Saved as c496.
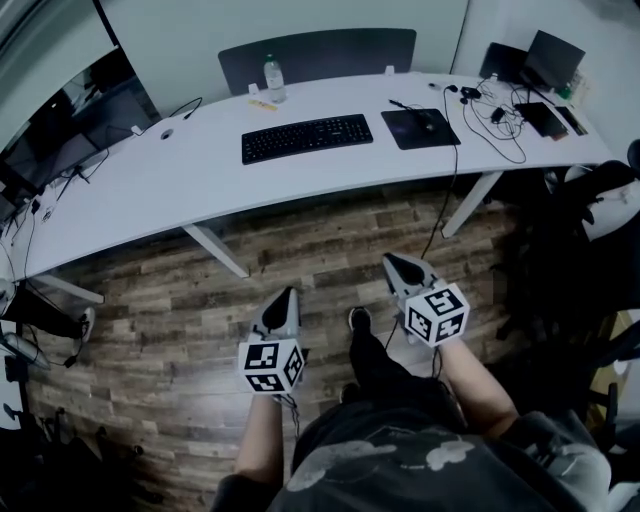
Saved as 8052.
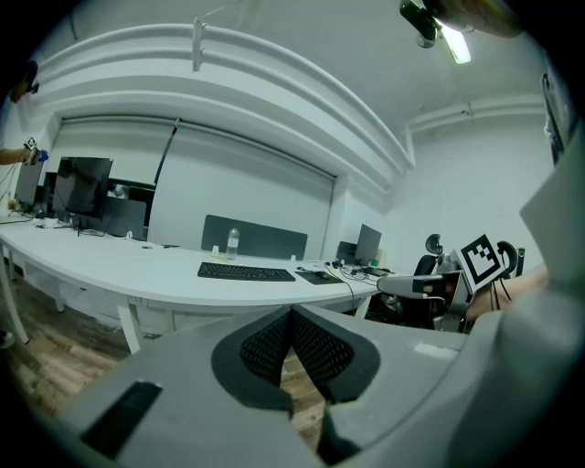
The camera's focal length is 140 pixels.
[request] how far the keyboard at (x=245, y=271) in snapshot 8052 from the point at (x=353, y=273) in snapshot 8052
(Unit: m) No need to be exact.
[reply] 0.82 metres
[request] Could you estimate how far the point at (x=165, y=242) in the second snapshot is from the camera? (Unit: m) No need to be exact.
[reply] It's about 0.89 metres away.
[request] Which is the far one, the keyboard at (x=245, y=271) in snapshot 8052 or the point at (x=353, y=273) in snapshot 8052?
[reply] The point at (x=353, y=273) in snapshot 8052 is more distant.
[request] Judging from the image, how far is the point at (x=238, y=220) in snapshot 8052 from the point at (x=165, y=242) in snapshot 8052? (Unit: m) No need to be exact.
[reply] Around 0.68 metres.
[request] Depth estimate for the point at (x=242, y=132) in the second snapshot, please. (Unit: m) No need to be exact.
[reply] The camera is 1.03 metres from the point at (x=242, y=132) in the second snapshot.
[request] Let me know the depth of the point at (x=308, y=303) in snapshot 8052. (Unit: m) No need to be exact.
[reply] Its depth is about 0.51 metres.
